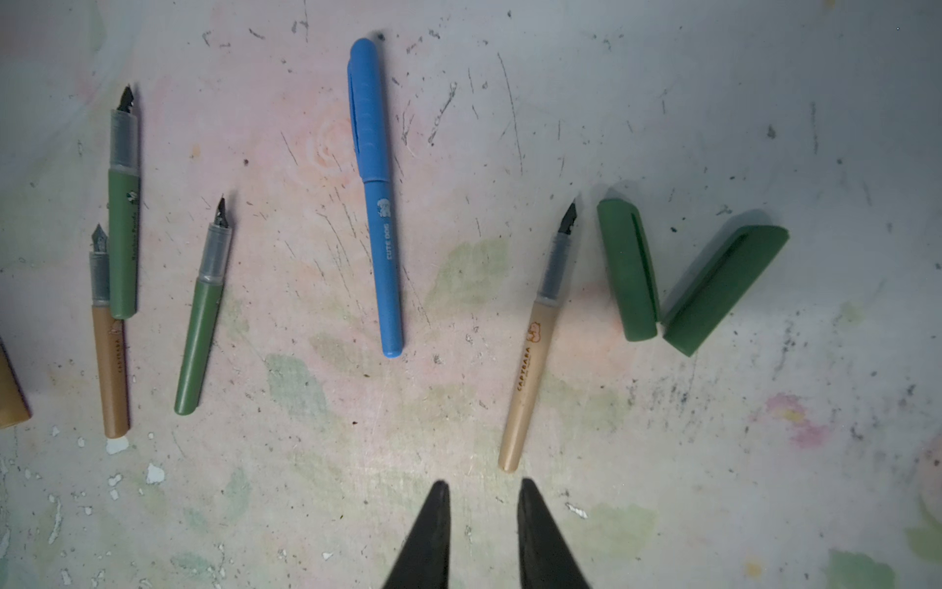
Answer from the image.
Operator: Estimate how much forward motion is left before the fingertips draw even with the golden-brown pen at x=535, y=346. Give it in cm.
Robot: 7
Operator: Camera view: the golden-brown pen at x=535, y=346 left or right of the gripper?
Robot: right
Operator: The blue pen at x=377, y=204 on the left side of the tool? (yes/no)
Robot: yes
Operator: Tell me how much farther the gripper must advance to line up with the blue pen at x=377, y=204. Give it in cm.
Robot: 10
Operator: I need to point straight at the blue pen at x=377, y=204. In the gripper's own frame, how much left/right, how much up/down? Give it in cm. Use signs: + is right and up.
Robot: -5, 6
